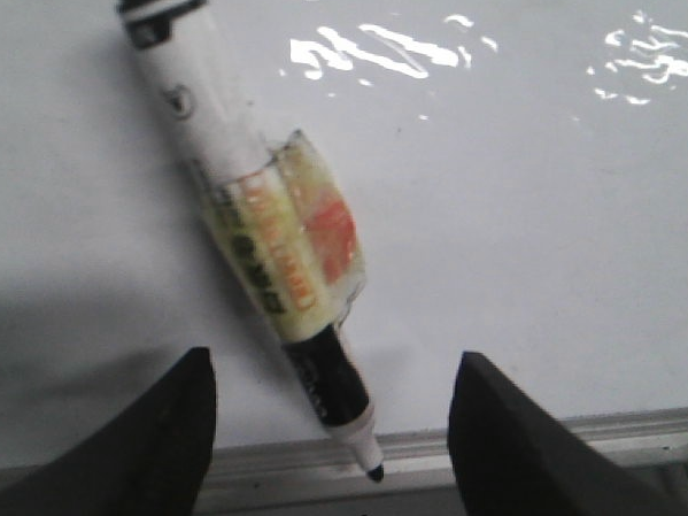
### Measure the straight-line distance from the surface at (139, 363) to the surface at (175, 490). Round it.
~3 inches.

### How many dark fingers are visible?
There are two dark fingers.

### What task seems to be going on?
The gripper seems to be reaching for a marker on a white surface.

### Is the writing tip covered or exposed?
Exposed, with no cap on

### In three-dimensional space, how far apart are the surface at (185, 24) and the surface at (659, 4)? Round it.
~5 inches.

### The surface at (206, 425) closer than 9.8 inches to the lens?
Yep.

